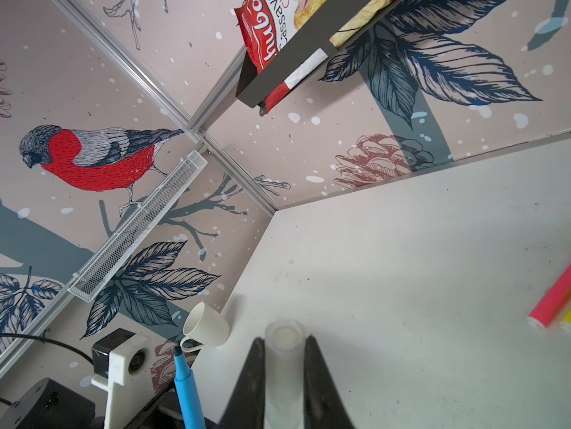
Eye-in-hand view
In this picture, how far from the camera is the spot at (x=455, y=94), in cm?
Approx. 44.0 cm.

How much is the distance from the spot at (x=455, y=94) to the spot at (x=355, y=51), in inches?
Approx. 7.8 in.

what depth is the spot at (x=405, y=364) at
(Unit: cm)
Approx. 33.6 cm.

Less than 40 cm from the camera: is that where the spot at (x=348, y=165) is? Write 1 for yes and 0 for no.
0

